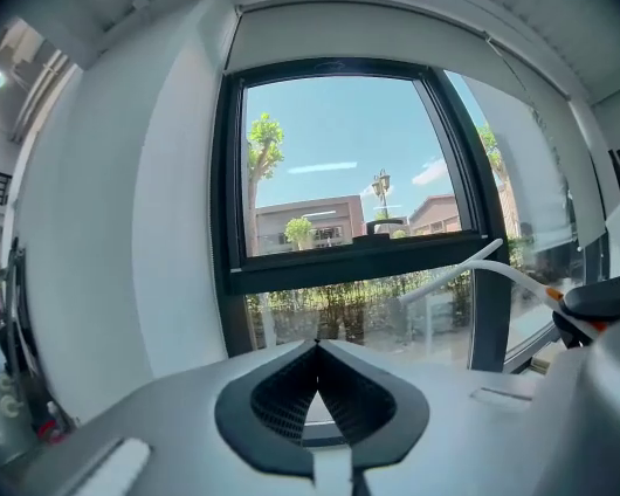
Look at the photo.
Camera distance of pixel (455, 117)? About 45.1 centimetres.
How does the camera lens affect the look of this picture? It gives a wide fisheye view that makes straight edges look curved.
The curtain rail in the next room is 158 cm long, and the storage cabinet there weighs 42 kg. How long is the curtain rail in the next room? 158 cm
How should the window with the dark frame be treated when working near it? Move slowly and avoid knocking the gripper against the glass.
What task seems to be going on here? Possibly opening or closing a window
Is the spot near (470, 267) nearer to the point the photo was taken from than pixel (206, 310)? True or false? True.
